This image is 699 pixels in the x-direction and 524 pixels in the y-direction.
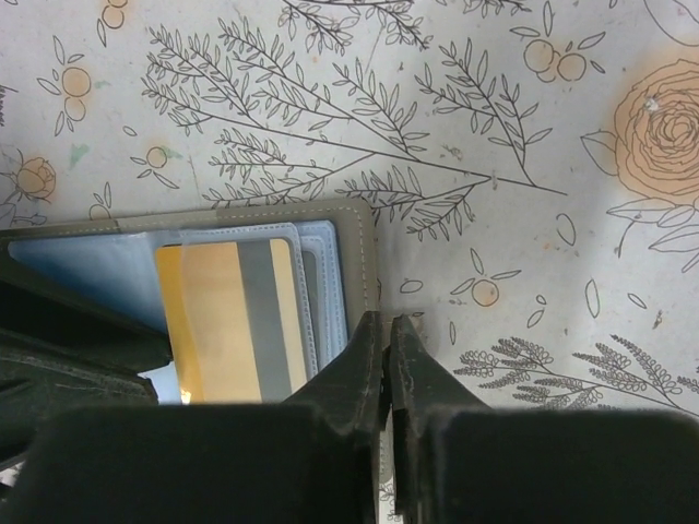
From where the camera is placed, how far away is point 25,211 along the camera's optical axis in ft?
0.683

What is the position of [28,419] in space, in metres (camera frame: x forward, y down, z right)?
(0.161, 0.051, -0.104)

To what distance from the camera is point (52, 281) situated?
0.188 meters

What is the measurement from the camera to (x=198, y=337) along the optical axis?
0.580ft

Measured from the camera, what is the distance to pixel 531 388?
0.160m

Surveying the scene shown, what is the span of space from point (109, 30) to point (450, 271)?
15.2 cm

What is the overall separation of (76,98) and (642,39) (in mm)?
200

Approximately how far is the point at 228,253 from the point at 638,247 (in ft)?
0.442

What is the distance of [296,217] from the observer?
0.168m

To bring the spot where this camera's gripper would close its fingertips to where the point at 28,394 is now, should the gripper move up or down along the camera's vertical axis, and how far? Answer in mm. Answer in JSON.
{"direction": "down", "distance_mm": 22}

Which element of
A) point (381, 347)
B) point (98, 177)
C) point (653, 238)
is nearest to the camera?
point (381, 347)

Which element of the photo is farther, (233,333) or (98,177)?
(98,177)

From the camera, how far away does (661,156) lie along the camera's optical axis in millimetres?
135

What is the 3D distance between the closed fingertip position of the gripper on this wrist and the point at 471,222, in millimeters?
44

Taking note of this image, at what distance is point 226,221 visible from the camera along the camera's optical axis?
17.5 centimetres

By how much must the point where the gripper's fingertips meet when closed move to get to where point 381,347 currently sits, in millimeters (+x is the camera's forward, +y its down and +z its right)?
(-36, 0, -5)

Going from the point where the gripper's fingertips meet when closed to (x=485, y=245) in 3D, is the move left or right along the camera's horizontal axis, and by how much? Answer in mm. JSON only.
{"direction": "right", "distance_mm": 33}

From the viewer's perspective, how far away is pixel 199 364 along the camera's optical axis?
179 millimetres

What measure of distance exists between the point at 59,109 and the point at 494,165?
168mm

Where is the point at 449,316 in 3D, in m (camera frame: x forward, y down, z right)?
(0.164, 0.019, 0.035)

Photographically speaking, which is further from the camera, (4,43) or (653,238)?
(4,43)

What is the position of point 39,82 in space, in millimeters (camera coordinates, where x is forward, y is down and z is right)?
(194, -70, -120)

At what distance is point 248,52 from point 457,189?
0.086 metres

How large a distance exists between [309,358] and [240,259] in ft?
0.137

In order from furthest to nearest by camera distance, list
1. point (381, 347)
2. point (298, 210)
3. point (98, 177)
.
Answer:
point (98, 177) > point (298, 210) > point (381, 347)

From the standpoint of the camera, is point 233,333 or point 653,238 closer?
point 653,238

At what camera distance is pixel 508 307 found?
157 millimetres
